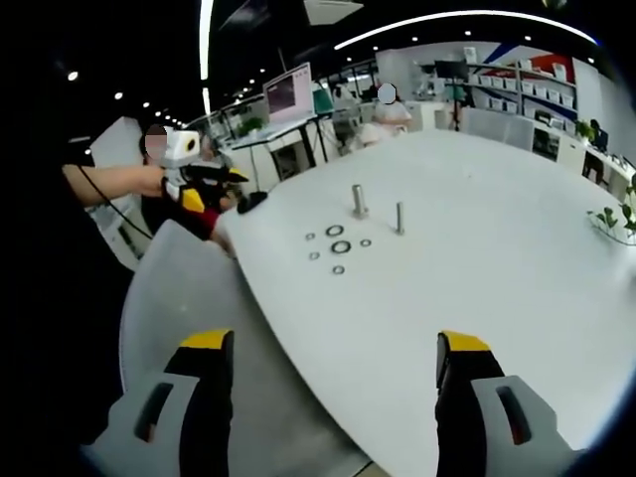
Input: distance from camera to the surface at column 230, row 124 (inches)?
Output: roughly 146.3 inches
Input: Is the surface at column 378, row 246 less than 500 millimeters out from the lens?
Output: yep
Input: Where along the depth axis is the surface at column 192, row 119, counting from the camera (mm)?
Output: roughly 3408 millimeters
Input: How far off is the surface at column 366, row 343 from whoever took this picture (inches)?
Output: roughly 8.5 inches
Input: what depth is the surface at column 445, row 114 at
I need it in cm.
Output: roughly 292.4 centimeters
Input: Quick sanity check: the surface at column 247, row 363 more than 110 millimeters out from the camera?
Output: yep
